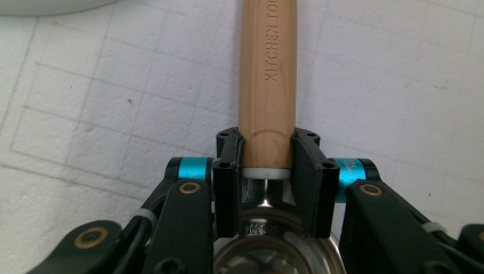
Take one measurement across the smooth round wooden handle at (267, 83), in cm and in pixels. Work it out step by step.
True size ≈ 2.0 cm
Endpoints: (240, 83), (295, 84)
Size in pixels = √((295 − 240)² + (84 − 83)²) = 55 px
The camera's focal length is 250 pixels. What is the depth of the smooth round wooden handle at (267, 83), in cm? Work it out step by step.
Depth = focal length × true size ÷ size in pixels = 250 × 2.0 ÷ 55 = 9.1 cm
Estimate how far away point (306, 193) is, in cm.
7.5
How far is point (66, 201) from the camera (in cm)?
10.5
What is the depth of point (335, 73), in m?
0.12
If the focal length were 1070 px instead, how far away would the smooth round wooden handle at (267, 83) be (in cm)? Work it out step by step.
Depth = focal length × true size ÷ size in pixels = 1070 × 2.0 ÷ 55 = 38.9 cm
